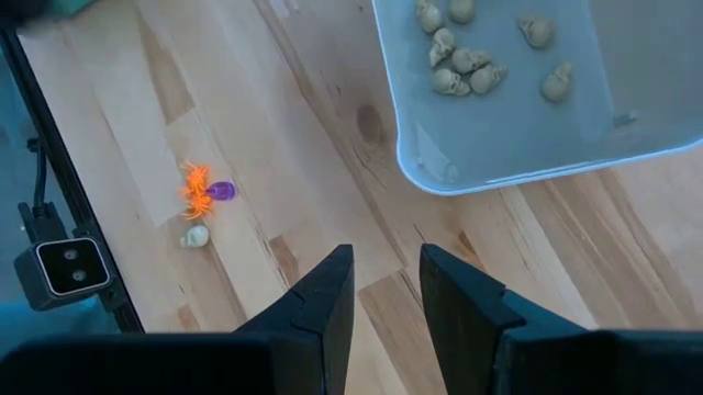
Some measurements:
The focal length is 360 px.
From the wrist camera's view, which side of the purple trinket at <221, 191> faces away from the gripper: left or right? left
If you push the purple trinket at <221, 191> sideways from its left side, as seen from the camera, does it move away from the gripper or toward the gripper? toward the gripper
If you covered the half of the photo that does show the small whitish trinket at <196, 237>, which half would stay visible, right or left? right
